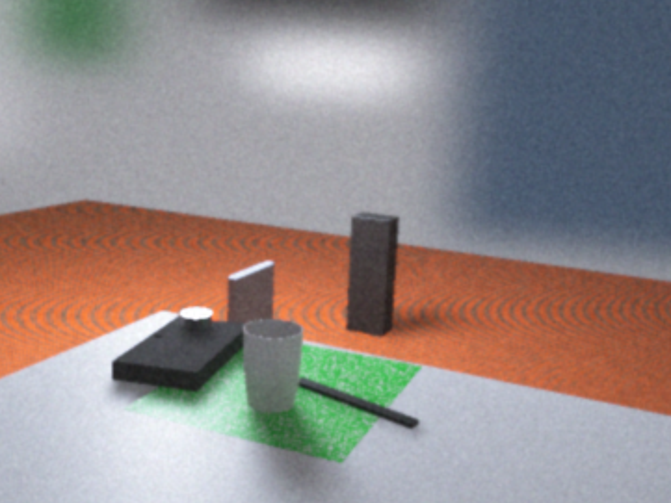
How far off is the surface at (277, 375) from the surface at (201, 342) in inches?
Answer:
8.2 inches
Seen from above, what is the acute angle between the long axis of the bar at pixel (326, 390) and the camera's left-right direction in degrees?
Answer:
39°
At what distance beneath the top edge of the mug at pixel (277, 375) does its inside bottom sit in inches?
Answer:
3.7 inches
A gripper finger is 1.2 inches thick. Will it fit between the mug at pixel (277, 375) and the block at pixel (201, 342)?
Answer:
yes
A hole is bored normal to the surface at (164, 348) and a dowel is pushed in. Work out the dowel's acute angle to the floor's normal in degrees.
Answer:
1°
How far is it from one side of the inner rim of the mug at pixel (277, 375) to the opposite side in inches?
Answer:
2.9 inches
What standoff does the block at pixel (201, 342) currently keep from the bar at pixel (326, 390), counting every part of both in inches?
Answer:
4.5 inches
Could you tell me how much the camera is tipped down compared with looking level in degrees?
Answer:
13°
